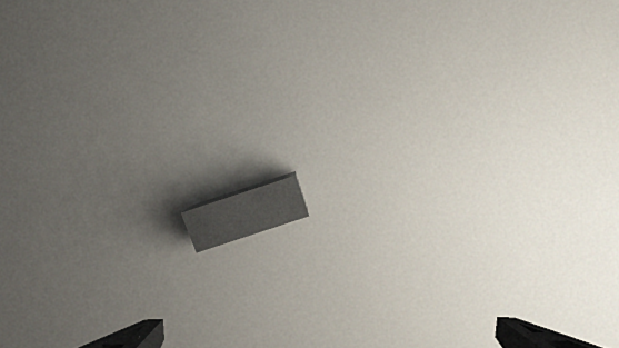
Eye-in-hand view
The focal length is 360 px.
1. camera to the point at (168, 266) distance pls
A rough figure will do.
9 inches
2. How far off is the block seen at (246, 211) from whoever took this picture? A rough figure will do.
8 inches
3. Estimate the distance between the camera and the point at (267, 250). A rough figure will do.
9 inches
